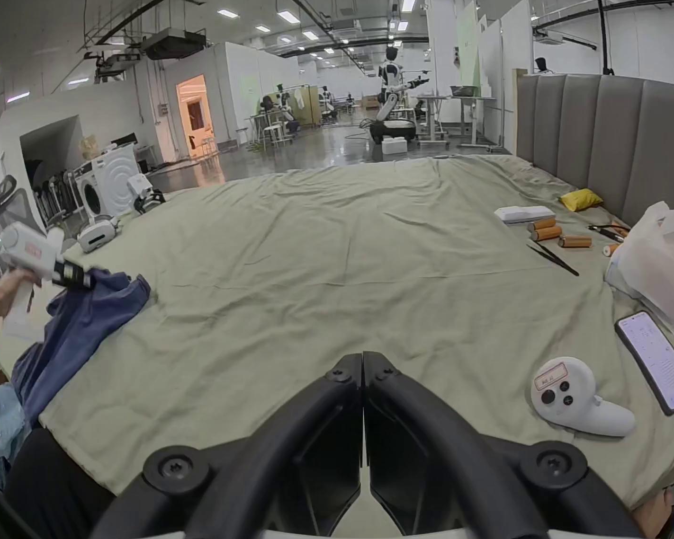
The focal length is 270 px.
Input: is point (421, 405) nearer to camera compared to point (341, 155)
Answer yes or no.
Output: Yes.
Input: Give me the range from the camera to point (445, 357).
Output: 11.0 inches.
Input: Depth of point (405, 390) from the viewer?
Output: 3.0 inches.
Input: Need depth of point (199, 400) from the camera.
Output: 10.9 inches.
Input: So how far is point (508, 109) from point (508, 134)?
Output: 11.9 inches.
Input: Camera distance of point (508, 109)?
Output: 90.3 inches.
